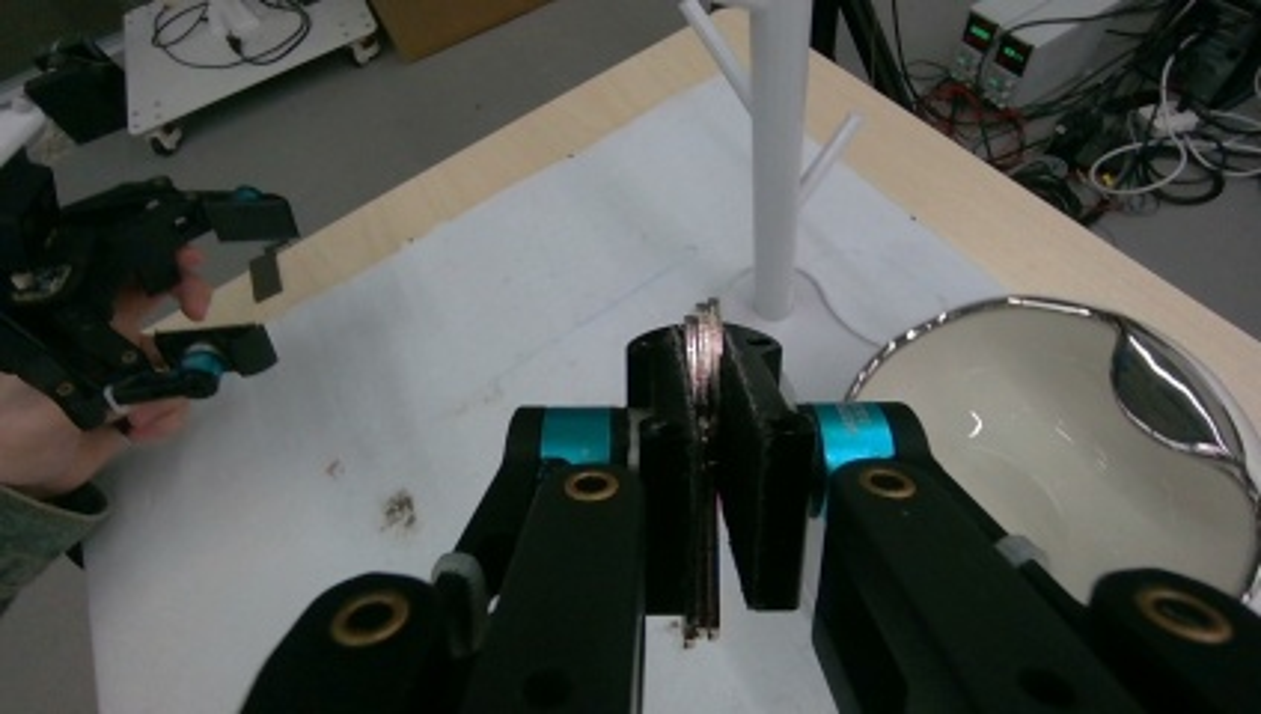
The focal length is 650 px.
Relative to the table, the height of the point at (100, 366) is 127 millimetres.
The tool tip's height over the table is 212 millimetres.
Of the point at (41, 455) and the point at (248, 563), the point at (41, 455) is higher.
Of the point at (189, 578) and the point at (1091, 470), the point at (1091, 470) is higher.
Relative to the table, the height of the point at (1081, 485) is 43 millimetres.
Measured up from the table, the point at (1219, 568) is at 100 millimetres.
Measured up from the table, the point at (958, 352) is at 75 millimetres.
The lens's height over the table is 311 millimetres.
